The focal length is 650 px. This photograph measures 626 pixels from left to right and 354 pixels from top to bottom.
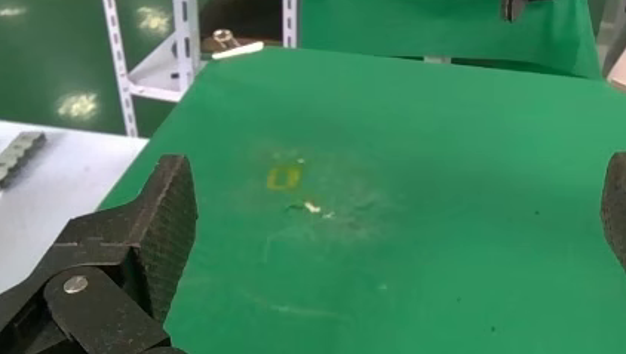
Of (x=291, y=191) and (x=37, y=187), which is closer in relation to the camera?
(x=291, y=191)

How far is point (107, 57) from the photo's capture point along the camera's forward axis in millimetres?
2580

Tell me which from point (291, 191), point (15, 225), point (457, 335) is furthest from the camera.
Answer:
point (15, 225)

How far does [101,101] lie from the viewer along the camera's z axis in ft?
7.633

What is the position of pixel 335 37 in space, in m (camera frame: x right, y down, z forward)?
(0.053, -0.318, 1.450)

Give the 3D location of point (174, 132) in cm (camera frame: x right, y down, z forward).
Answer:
(-15.7, -5.2, 74.7)

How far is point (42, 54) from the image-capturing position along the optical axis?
102.28 inches

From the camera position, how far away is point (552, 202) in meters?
0.655

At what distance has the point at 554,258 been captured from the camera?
23.09 inches

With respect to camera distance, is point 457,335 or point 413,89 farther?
point 413,89

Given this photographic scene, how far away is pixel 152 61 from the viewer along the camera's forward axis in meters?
1.860

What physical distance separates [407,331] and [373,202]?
0.542 feet

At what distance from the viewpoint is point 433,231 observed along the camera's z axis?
61.4cm

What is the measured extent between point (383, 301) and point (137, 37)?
93.51 inches

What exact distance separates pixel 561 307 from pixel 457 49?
3.283 ft

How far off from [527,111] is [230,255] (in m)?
0.438

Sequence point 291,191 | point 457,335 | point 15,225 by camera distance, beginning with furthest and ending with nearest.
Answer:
1. point 15,225
2. point 291,191
3. point 457,335

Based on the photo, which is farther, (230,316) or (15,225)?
(15,225)

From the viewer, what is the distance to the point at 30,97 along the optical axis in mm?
2340

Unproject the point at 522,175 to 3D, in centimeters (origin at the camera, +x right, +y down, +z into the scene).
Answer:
(22.9, -0.2, 69.3)

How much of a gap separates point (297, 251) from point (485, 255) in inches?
6.78

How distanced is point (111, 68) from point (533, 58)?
66.46 inches

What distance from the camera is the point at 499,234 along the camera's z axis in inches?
24.14
